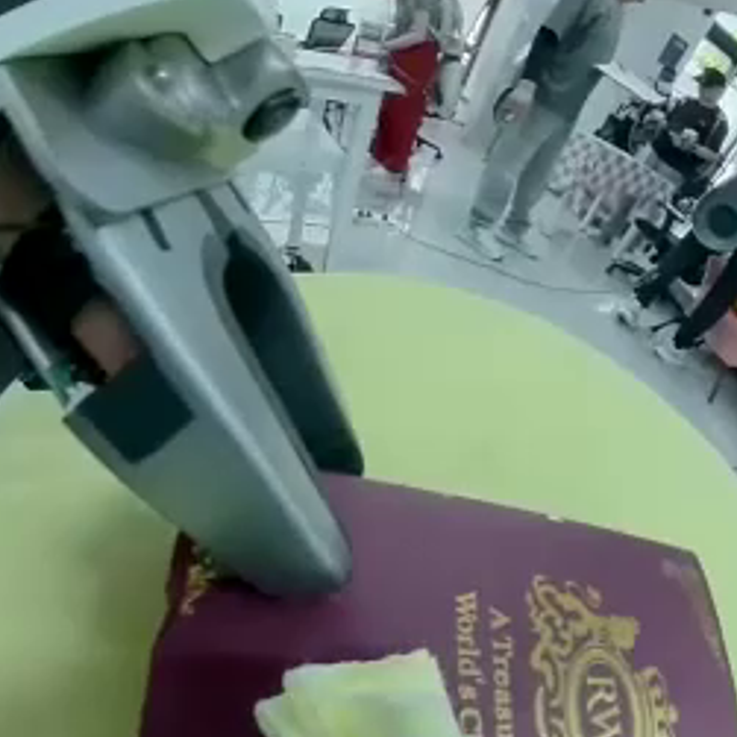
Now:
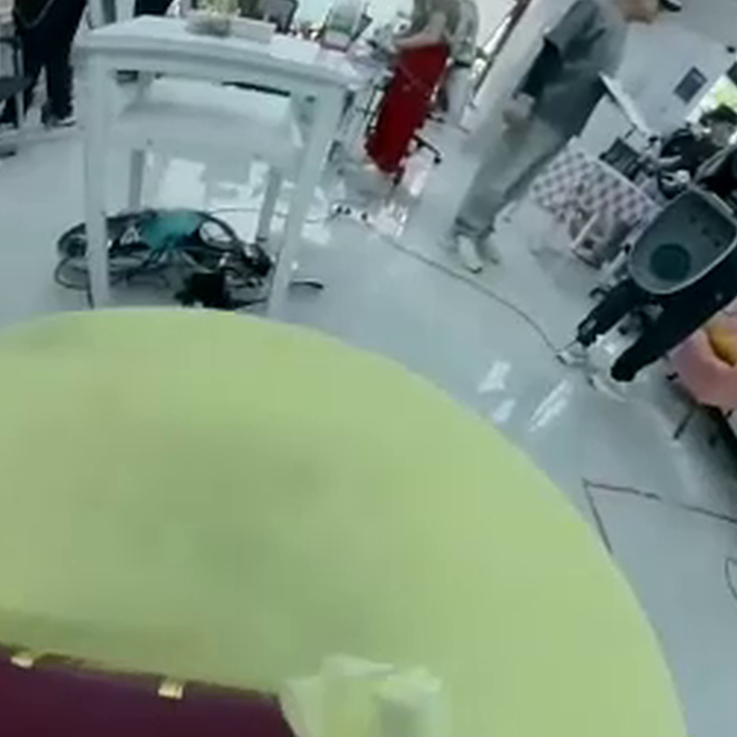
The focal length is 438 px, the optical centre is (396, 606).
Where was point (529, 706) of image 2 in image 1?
[719, 579]
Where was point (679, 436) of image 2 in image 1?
[713, 400]
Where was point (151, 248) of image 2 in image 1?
hidden
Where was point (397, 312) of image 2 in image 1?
hidden
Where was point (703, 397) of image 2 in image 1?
[731, 361]
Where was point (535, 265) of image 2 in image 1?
[551, 248]
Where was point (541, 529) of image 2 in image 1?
[688, 452]
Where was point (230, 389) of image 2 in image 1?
[447, 339]
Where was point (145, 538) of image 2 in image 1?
[432, 446]
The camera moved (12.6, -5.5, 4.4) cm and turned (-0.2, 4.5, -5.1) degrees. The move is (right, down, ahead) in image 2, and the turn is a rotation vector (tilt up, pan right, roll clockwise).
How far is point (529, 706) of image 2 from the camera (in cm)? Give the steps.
Same point in image 1: (719, 579)
Lens distortion: too large to triangulate
Estimated depth: about 23.3 cm
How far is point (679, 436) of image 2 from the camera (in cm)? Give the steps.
Same point in image 1: (713, 400)
Lens distortion: too large to triangulate
Estimated depth: about 209.7 cm
